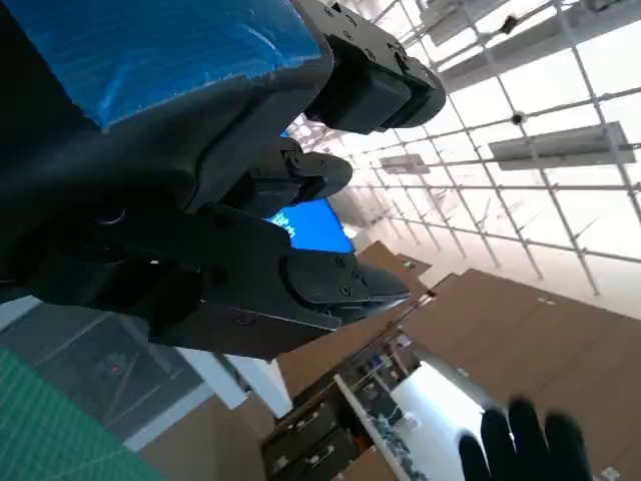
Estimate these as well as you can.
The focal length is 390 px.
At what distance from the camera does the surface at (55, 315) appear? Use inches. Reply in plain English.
The surface at (55, 315) sits 43.5 in from the camera.
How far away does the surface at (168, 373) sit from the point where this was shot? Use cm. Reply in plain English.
From the viewpoint of this photo, the surface at (168, 373) is 114.9 cm away.
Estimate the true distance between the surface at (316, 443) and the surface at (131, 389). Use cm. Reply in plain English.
Measured point to point, the surface at (316, 443) and the surface at (131, 389) are 147.3 cm apart.
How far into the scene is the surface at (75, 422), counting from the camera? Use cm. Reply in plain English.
The depth of the surface at (75, 422) is 35.1 cm.
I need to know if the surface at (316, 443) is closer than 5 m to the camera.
Yes.
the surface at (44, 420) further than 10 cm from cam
Yes.
